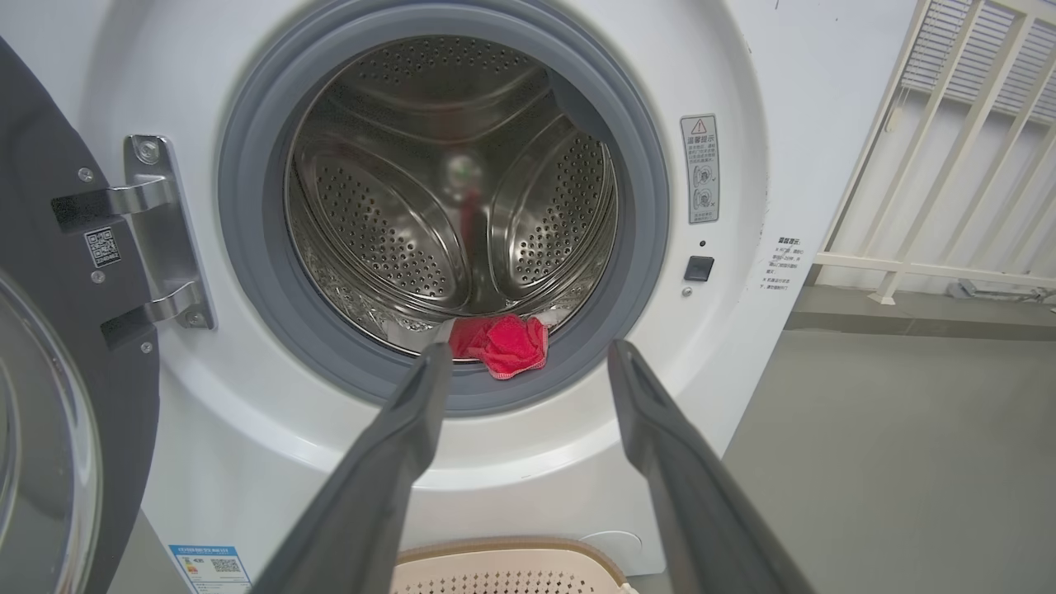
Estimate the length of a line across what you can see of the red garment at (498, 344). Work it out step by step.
Physical span: about 6.9 cm
Edges: (498, 317), (498, 379)
Span in pixels = 379 - 317 = 62 px
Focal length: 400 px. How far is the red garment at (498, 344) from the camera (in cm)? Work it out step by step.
Depth = focal length * physical span / span in pixels = 400 * 6.9 / 62 = 44.5 cm
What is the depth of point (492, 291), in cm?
70.5
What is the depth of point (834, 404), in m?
1.032
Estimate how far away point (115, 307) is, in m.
0.238
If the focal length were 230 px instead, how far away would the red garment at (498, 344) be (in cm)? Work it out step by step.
Depth = focal length * physical span / span in pixels = 230 * 6.9 / 62 = 25.6 cm
